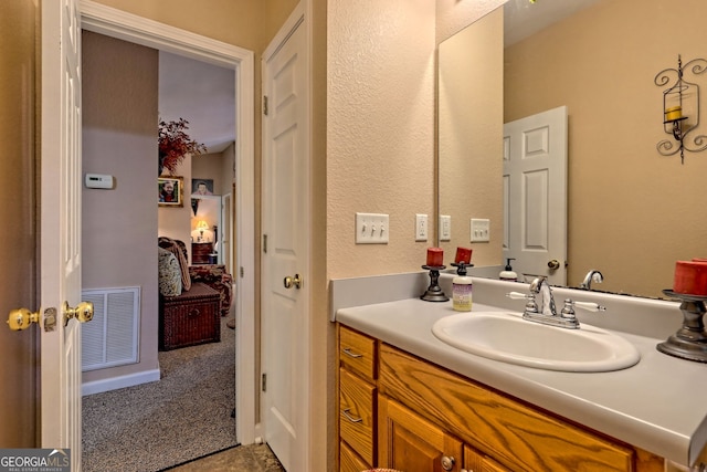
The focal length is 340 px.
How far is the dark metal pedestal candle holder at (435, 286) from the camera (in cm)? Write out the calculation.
Edge pixels: (434, 266), (434, 302)
Actual size ≈ 15.1 cm
Size in the image = 302 − 266 = 36 px
Distance from the camera = focal length × actual size ÷ size in the image = 340 × 15.1 ÷ 36 = 142.6 cm
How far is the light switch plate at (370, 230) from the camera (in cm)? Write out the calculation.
Edge pixels: (355, 229), (389, 228)
Actual size ≈ 13.9 cm
Size in the image = √((389 − 355)² + (229 − 228)²) = 34 px
Distance from the camera = focal length × actual size ÷ size in the image = 340 × 13.9 ÷ 34 = 139.0 cm
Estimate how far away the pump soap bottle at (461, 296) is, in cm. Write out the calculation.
Edge pixels: (461, 275), (461, 311)
Actual size ≈ 13.2 cm
Size in the image = 311 − 275 = 36 px
Distance from the camera = focal length × actual size ÷ size in the image = 340 × 13.2 ÷ 36 = 124.7 cm
